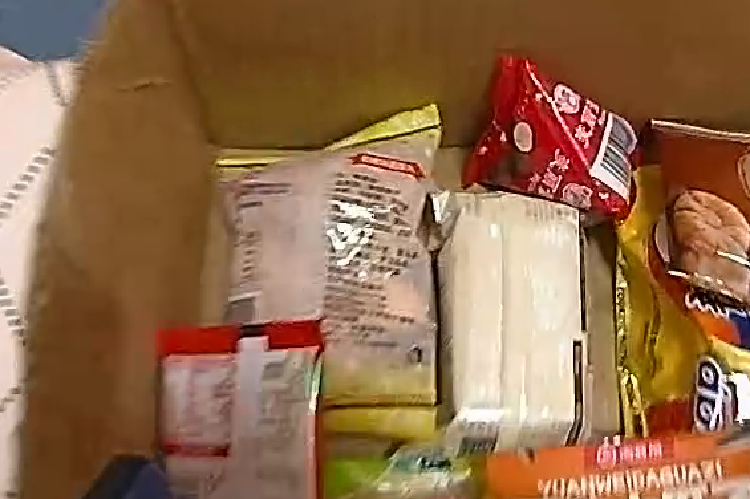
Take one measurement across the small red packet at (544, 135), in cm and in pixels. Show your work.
True size ≈ 5.5 cm
Edges: (486, 118), (635, 163)
Size in the image = sqrt((635 - 486)^2 + (163 - 118)^2) = 156 px
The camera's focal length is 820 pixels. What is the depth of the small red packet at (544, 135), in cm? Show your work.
Distance = focal length * true size / size in the image = 820 * 5.5 / 156 = 28.9 cm
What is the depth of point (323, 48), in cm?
26.4
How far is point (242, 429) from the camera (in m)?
0.230
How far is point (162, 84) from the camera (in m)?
0.253
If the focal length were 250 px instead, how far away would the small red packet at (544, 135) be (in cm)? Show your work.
Distance = focal length * true size / size in the image = 250 * 5.5 / 156 = 8.8 cm
